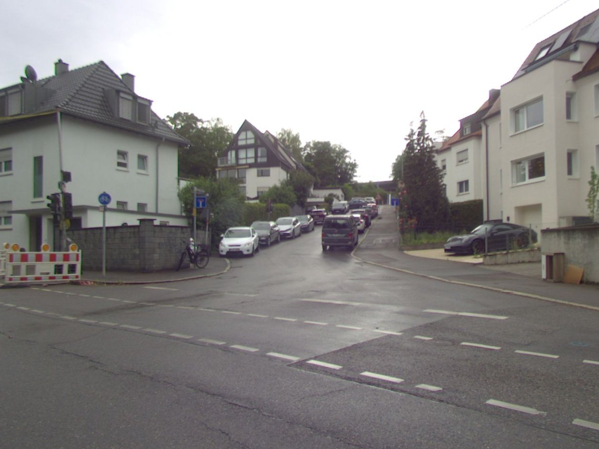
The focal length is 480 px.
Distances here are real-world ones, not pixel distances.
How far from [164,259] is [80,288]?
427 cm

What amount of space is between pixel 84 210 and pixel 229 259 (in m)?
7.05

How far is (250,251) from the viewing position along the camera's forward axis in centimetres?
2500

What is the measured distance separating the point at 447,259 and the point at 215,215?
43.8 ft

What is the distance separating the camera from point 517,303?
365 inches

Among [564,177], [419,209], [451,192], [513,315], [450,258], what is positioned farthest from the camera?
[451,192]

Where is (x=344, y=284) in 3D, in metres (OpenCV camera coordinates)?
(1.33, 1.70, 13.98)

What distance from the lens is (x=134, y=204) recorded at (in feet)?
95.2

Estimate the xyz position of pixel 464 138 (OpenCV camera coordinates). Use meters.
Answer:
(16.37, -8.27, 47.18)

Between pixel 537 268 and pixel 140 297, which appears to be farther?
pixel 537 268

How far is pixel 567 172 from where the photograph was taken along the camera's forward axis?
81.4 ft

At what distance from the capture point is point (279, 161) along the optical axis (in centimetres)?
6915

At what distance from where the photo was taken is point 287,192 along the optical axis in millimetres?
49123

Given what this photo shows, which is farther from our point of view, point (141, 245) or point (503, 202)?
point (503, 202)

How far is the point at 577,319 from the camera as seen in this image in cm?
740

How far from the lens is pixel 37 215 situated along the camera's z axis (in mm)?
26096

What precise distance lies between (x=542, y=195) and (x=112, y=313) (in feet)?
76.9

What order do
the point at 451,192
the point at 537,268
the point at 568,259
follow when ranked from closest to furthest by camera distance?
the point at 568,259 < the point at 537,268 < the point at 451,192

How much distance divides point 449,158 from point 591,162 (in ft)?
81.5

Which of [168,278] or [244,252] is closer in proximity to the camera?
[168,278]

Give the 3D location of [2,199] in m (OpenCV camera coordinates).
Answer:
(-16.66, -1.34, 27.85)

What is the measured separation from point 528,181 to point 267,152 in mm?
46550

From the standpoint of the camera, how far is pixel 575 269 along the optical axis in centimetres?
1298
